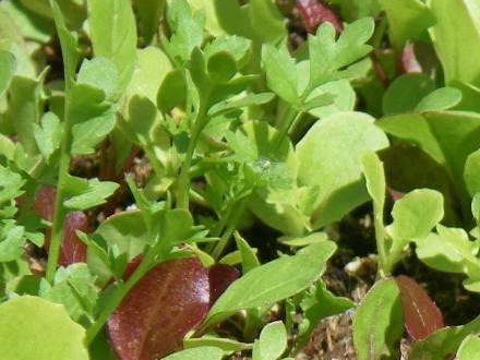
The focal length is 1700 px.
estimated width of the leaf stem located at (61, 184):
0.2 cm
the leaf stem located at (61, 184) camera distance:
36.5 cm
